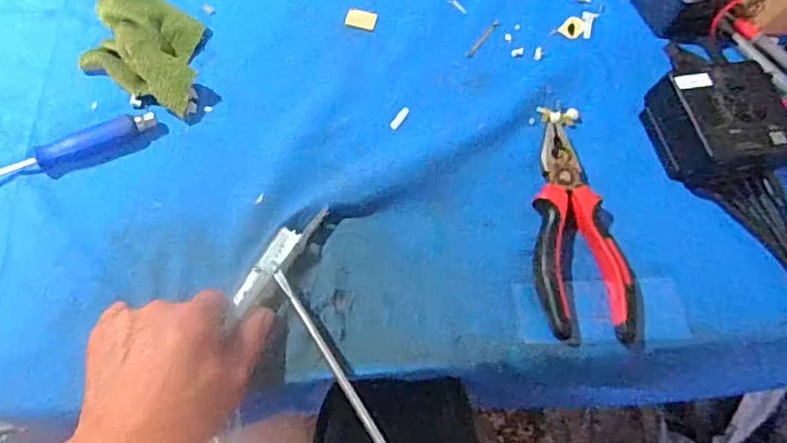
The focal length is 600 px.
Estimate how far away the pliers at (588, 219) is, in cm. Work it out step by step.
Opposite edges: (547, 120), (635, 346)
True span across the line of sight ≈ 17.0 cm
Span in the image = √((635 − 547)² + (346 − 120)²) = 243 px
Depth = focal length × true span / span in the image = 600 × 17.0 / 243 = 42.0 cm
